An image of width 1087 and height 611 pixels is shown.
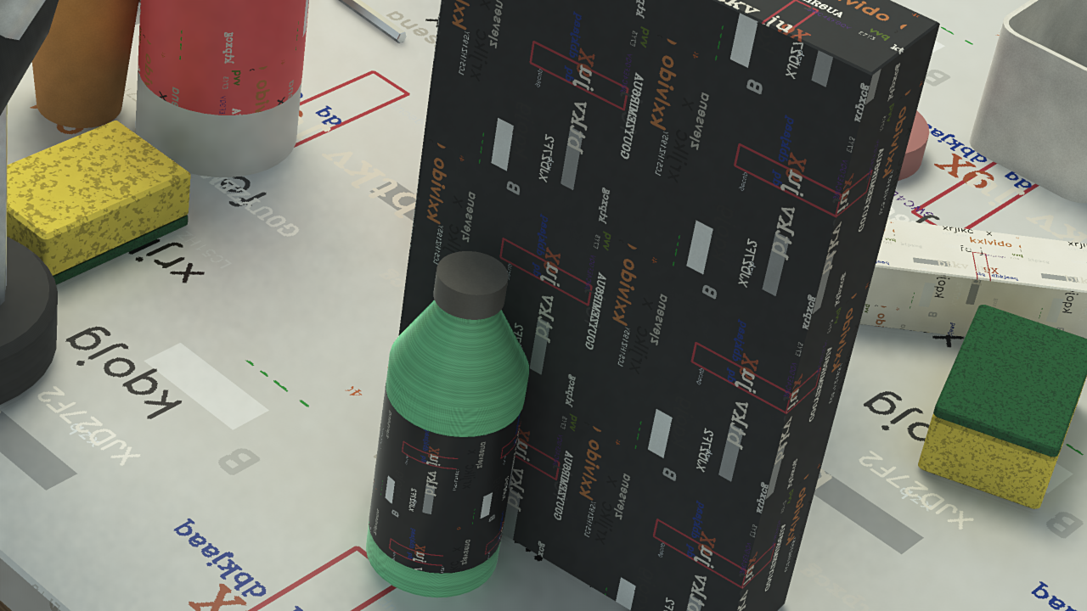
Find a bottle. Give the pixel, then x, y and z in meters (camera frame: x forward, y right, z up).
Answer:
[448,435], at (1.063, -0.040, -0.055)

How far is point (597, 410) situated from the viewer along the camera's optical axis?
108.5 cm

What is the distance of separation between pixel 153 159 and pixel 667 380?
14.46 inches

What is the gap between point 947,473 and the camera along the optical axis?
122.9cm

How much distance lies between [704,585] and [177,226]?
0.372 m

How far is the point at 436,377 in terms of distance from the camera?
1052 mm

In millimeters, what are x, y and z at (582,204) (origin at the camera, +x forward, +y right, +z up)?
(1036, 16, 42)

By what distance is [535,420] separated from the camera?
3.645 feet

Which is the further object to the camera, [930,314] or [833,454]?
[930,314]

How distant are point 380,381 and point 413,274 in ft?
0.428

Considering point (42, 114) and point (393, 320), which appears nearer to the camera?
point (393, 320)

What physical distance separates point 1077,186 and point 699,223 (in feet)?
1.630

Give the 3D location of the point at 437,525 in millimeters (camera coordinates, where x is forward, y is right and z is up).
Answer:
(1094, -46, -96)

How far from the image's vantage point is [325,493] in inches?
45.86

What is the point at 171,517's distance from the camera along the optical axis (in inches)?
44.83

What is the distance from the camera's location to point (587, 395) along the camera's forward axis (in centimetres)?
108.5

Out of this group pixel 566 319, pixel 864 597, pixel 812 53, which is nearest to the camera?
pixel 812 53

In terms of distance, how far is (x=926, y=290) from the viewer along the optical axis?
51.46 inches
